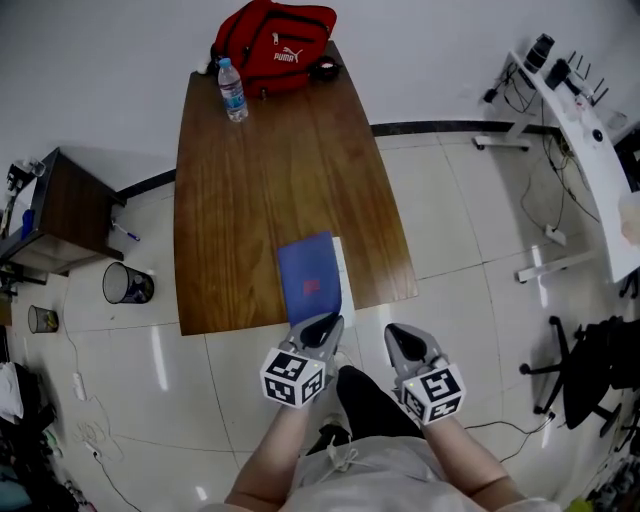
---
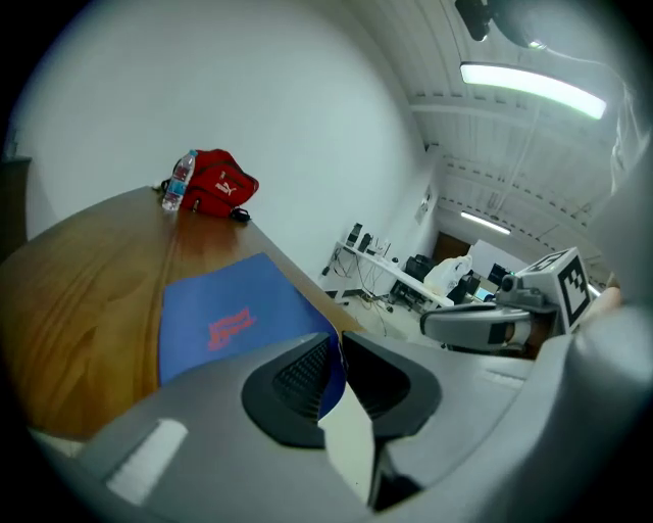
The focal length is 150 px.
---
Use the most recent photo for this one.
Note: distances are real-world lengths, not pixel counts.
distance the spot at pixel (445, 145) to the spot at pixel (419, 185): 88 cm
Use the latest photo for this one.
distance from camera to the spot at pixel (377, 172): 146 cm
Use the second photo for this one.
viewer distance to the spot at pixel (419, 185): 206 cm
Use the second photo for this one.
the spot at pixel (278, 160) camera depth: 83 cm
